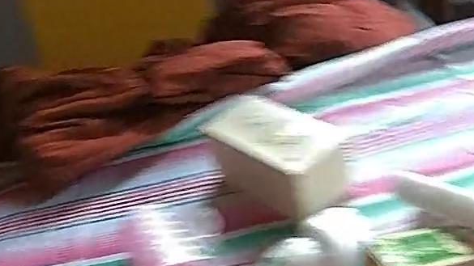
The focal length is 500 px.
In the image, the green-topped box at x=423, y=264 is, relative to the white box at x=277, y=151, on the right.
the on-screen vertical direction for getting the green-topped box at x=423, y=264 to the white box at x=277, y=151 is up
